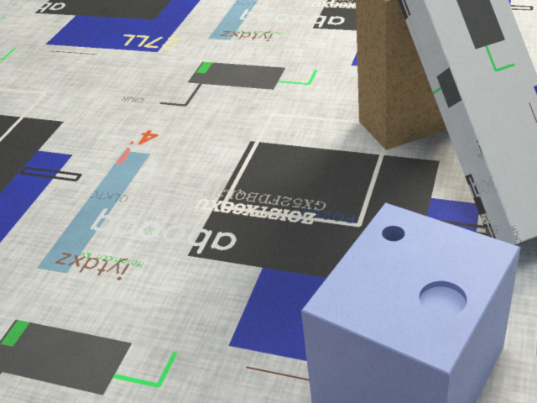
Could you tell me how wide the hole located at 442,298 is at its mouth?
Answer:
0.017 metres
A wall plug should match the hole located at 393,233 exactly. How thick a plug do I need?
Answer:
0.009 metres
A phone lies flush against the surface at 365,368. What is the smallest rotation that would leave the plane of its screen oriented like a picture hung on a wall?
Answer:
0 deg
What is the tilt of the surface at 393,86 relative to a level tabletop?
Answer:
90 deg
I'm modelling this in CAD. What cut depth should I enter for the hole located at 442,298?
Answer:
0.003 metres
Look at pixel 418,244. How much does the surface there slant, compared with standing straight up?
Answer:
90 deg
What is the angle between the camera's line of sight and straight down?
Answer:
50 deg
